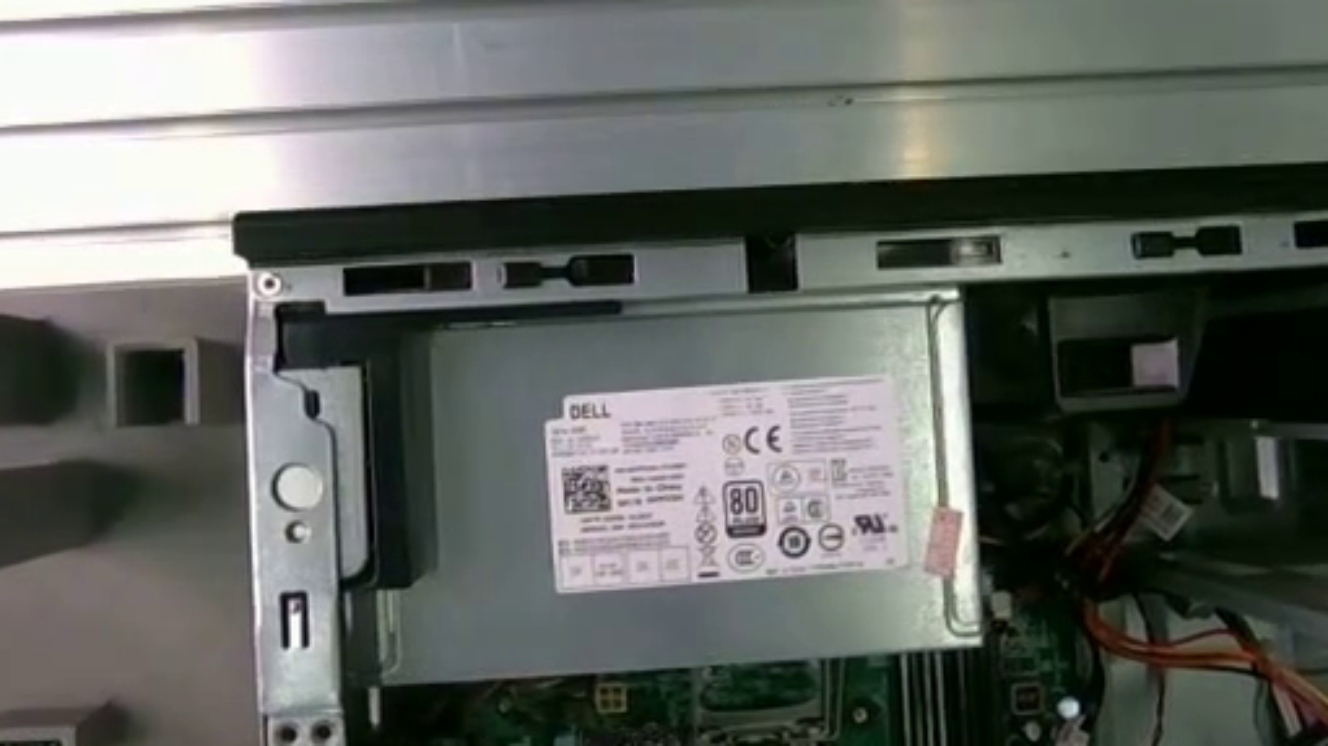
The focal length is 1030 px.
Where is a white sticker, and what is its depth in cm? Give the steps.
Pixel: (754, 479)
Edge pixels: (549, 495), (901, 471)
Apparent size = sqrt((901 - 549)^2 + (495 - 471)^2) = 353 px
Actual size: about 7.7 cm
Depth = focal length * actual size / apparent size = 1030 * 7.7 / 353 = 22.5 cm
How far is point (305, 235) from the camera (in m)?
0.209
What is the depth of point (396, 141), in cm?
38.1
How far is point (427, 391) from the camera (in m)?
0.220
